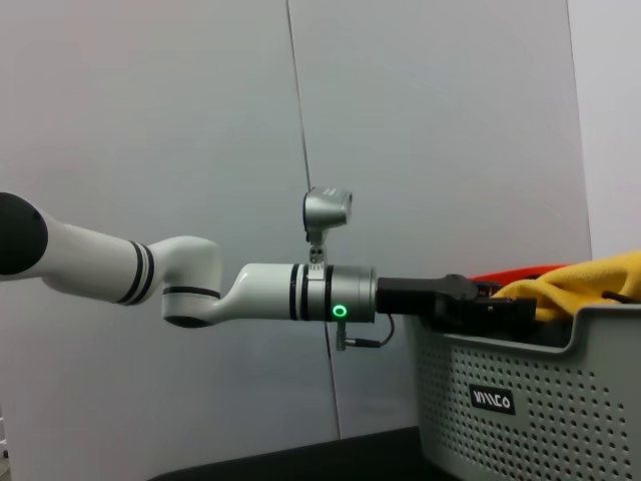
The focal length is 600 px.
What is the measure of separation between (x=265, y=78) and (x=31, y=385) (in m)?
0.480

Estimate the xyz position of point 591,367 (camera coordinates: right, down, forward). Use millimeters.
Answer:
(194, 92, 450)

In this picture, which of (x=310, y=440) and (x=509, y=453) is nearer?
(x=509, y=453)

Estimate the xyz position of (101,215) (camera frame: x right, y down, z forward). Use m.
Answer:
(-0.279, -0.033, 0.756)

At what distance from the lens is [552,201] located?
86.6cm

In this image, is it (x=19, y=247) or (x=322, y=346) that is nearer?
(x=19, y=247)

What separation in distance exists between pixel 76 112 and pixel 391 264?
1.454 feet

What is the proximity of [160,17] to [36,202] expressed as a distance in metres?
0.277

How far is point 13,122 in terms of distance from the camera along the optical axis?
29.00 inches

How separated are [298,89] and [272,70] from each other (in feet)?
0.136

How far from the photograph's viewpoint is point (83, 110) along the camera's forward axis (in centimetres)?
75.2

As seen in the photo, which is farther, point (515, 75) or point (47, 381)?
point (515, 75)

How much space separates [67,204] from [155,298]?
0.510 ft

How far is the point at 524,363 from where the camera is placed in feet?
1.657

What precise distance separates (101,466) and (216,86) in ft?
1.632

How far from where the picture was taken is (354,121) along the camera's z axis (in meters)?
0.815

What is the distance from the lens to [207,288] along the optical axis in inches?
23.76

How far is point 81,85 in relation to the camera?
75.2 cm

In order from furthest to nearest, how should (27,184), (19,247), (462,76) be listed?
1. (462,76)
2. (27,184)
3. (19,247)

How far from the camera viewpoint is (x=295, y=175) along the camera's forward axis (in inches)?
31.52

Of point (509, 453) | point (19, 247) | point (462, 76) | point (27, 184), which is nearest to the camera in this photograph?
point (19, 247)

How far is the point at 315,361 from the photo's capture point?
0.803 metres

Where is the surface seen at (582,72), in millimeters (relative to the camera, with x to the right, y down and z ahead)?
(356, -237, 855)
